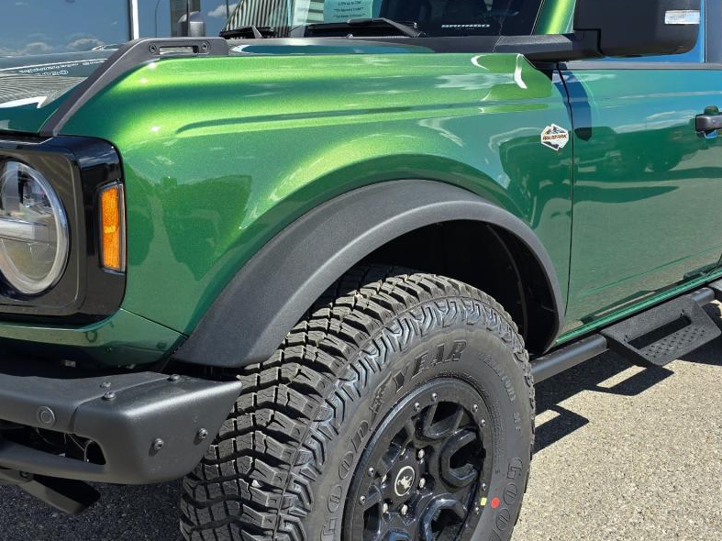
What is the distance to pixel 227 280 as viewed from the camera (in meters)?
1.68

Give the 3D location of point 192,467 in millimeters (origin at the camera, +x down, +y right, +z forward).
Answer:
(372, -320, 1590)

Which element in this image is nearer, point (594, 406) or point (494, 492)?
point (494, 492)

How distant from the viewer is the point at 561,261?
243 centimetres

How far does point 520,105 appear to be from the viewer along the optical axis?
2227mm

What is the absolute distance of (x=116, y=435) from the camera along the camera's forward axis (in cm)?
146

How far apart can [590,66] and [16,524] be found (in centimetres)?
224

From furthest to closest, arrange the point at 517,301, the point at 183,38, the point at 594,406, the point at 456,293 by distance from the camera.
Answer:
the point at 594,406
the point at 517,301
the point at 456,293
the point at 183,38

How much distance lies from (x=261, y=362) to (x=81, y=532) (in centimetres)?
126

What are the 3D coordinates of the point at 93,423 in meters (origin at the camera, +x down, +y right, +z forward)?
(0.27, -0.47, 1.46)

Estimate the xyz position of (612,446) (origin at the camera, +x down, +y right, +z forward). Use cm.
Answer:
(67, 96, 321)

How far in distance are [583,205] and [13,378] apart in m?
1.63

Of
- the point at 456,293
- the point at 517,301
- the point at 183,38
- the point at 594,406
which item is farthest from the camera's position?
the point at 594,406

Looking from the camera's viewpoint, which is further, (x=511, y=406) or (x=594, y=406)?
(x=594, y=406)

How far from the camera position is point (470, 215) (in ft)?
6.62

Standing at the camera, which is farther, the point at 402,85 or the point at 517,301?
the point at 517,301

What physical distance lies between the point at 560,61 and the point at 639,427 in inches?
66.8

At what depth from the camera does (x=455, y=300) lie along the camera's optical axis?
6.52 feet

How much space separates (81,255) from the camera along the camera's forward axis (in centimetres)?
149

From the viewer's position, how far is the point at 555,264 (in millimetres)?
2412

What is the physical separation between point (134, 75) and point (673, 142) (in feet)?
6.27

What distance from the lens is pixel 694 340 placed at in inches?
119

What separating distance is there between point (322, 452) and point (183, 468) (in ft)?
0.90
